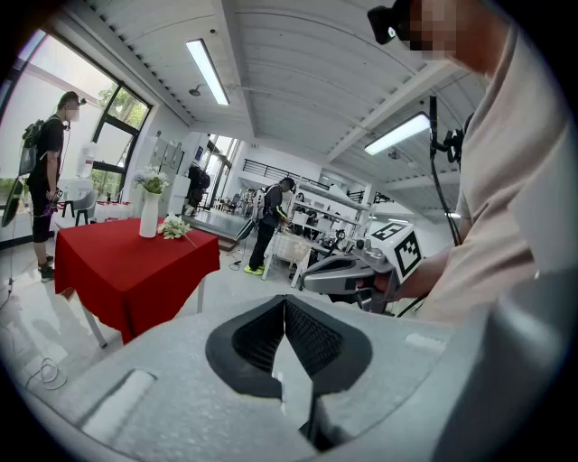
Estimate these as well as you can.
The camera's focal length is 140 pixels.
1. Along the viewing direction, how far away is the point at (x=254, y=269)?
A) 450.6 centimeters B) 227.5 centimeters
B
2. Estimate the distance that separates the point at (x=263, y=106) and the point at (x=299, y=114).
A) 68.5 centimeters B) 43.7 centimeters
A
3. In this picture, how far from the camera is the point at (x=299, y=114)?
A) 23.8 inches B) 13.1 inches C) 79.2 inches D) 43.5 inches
C
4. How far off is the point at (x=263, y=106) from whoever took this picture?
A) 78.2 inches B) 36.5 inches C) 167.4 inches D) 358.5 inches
A
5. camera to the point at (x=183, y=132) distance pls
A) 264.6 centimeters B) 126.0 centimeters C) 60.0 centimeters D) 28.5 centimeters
A
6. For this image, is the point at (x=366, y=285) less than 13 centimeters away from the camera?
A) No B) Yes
A
